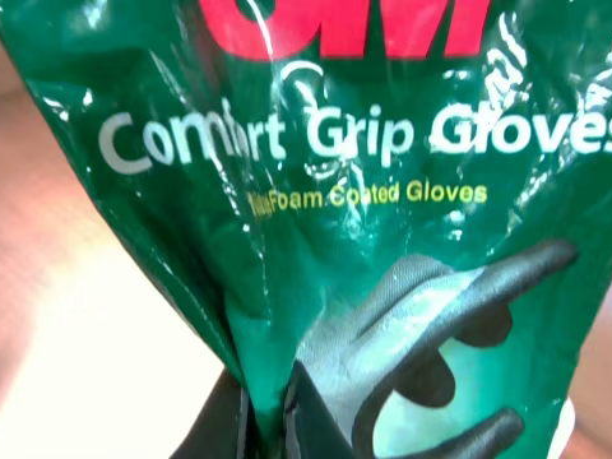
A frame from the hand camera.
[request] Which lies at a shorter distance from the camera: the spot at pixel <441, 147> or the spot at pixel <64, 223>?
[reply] spot at pixel <441, 147>
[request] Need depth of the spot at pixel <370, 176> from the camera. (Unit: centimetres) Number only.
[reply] 8.2
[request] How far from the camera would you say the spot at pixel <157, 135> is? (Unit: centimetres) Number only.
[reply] 7.1
